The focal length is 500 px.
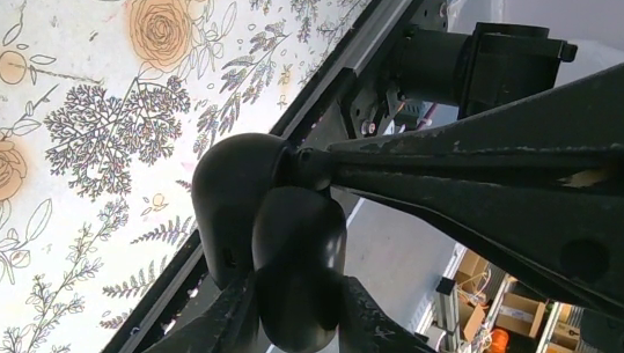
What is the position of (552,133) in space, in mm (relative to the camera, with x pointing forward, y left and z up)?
(93, -45, 8)

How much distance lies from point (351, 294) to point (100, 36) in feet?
0.578

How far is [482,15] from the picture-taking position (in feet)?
2.175

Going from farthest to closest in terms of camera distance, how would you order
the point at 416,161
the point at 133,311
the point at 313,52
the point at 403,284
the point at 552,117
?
the point at 403,284
the point at 313,52
the point at 133,311
the point at 416,161
the point at 552,117

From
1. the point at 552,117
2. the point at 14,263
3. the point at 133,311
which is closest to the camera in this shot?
the point at 552,117

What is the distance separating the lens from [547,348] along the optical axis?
3632 millimetres

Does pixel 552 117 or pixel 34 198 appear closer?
pixel 552 117

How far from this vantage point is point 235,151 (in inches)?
5.06

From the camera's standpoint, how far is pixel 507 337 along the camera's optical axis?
12.316ft

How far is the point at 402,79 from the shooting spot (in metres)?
0.462

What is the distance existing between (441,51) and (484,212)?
36.6 centimetres

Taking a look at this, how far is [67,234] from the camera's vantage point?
0.234m

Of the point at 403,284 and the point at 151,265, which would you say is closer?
the point at 151,265

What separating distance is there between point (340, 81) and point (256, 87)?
10.4cm

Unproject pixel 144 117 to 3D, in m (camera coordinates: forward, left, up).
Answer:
(0.258, 0.086, 0.030)

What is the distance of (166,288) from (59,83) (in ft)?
0.455

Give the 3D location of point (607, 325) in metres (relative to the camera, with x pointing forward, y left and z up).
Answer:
(0.121, -0.073, -0.037)

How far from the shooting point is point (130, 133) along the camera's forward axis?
0.252m

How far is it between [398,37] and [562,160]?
0.384m

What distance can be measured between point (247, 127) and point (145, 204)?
3.49 inches

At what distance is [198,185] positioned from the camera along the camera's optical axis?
0.131 meters

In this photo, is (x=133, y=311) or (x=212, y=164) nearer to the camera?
(x=212, y=164)

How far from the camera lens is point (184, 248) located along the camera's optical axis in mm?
305
